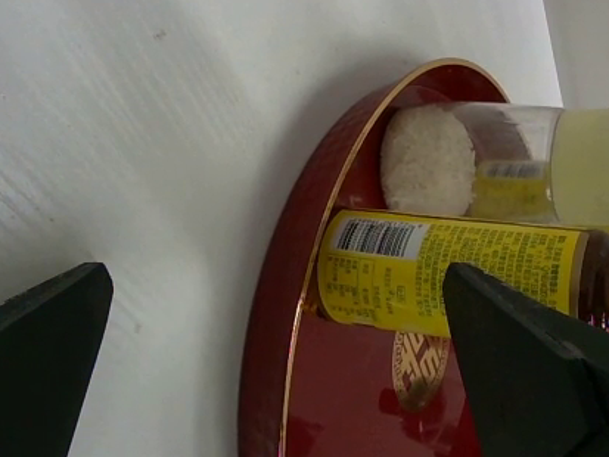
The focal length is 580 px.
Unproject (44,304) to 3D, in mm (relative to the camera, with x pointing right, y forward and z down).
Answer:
(-53, 116, 15)

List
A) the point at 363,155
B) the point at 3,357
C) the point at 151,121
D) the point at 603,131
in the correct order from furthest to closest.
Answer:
the point at 363,155 → the point at 603,131 → the point at 151,121 → the point at 3,357

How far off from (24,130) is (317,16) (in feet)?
0.44

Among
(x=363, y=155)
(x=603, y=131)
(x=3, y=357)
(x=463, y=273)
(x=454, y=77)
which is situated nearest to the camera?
(x=3, y=357)

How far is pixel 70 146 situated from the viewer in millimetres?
147

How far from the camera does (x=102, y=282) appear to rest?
14.9 cm

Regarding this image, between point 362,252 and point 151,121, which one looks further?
point 362,252

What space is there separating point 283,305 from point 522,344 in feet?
0.35

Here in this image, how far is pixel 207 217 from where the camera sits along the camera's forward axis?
0.19 m

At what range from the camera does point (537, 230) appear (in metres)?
0.17

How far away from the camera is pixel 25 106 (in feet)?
0.45

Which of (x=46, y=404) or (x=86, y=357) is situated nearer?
(x=46, y=404)

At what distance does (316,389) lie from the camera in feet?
0.78

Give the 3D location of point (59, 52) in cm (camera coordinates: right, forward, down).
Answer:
(-6.3, 14.4, -4.5)

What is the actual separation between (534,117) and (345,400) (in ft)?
0.48

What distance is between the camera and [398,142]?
263 millimetres

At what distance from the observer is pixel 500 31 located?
40.1cm

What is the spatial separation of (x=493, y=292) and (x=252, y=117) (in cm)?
11.5

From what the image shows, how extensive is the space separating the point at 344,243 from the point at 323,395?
0.251 ft

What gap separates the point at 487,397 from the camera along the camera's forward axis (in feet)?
0.38

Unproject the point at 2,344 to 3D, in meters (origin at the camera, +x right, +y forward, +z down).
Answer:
(-0.053, 0.100, 0.020)

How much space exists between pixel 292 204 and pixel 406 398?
0.479 ft

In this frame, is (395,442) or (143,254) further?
(395,442)
